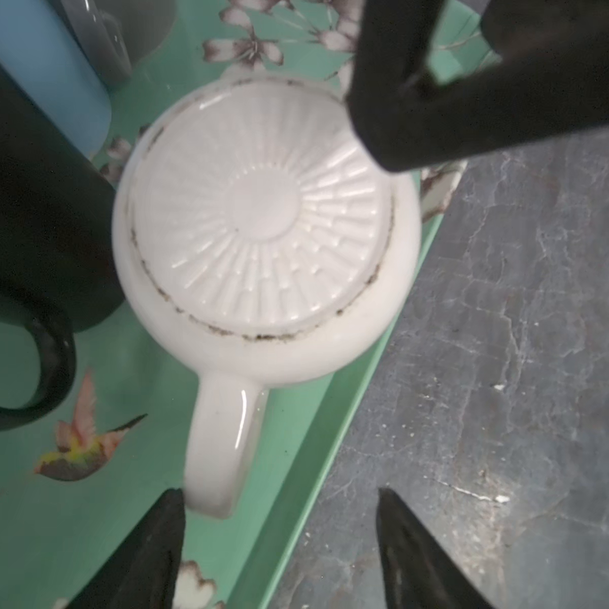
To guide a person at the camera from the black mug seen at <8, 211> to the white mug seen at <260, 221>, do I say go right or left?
Right.

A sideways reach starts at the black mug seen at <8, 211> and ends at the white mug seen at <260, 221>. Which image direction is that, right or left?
Right.

